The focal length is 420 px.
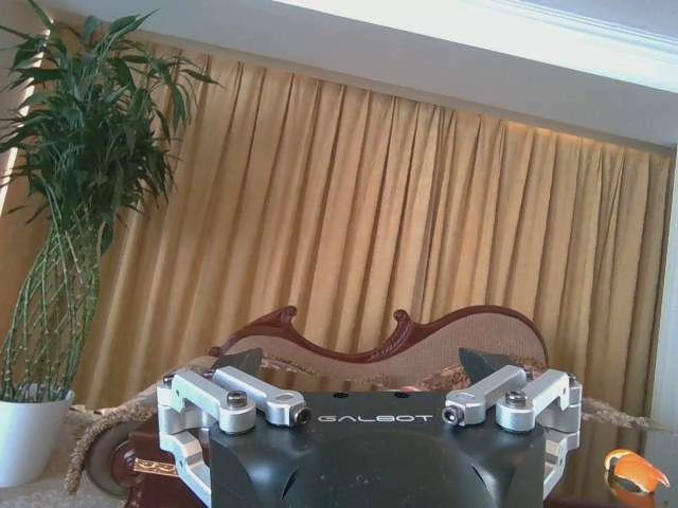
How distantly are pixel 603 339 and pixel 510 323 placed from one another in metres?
1.18

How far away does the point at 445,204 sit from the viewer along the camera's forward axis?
2765 millimetres

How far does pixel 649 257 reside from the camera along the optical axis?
9.362 ft

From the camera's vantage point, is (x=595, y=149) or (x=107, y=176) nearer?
(x=107, y=176)

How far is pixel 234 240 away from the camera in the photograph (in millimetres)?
2600

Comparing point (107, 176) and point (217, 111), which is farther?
point (217, 111)

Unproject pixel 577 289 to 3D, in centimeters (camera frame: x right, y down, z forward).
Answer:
(160.3, 20.6, 278.9)

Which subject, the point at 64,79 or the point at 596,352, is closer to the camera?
the point at 64,79

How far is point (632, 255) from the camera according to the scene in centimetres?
283.6

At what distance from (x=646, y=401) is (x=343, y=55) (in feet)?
9.64

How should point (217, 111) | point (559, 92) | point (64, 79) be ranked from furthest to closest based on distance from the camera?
point (217, 111) > point (559, 92) > point (64, 79)

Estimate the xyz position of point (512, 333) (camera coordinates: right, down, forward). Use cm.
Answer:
(87.4, 38.1, 210.8)

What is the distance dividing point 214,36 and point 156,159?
89.7cm

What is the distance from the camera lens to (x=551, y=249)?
280.6cm

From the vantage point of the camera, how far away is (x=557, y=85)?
2181mm

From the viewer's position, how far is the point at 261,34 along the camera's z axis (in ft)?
7.36

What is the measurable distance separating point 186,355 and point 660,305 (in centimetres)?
313.0

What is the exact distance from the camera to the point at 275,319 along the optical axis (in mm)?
2046

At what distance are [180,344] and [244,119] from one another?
146.9 centimetres

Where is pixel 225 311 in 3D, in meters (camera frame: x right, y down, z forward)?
(-0.704, 0.324, 2.558)

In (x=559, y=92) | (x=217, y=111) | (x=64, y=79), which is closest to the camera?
(x=64, y=79)

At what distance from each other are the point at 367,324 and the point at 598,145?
2.06 m

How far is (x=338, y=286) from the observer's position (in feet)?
8.77
